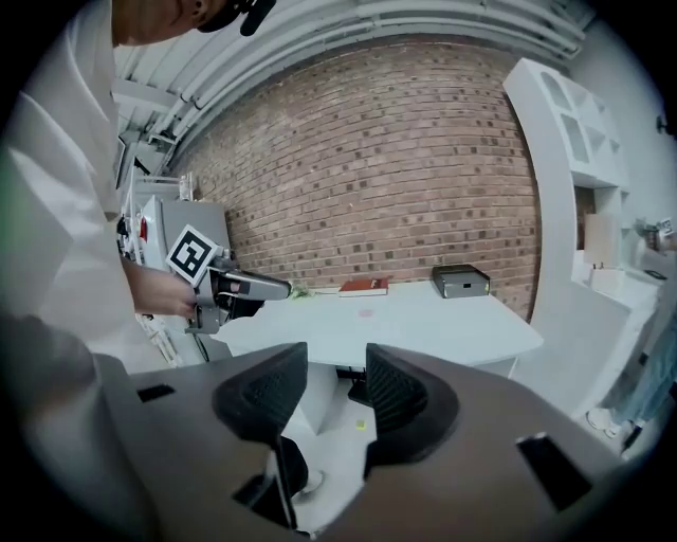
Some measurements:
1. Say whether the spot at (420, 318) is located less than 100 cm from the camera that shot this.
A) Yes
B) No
A)
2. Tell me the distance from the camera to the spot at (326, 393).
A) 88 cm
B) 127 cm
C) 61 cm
A)
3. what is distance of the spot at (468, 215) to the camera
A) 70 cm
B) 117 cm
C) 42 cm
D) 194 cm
A)
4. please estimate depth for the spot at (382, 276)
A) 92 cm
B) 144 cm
A)
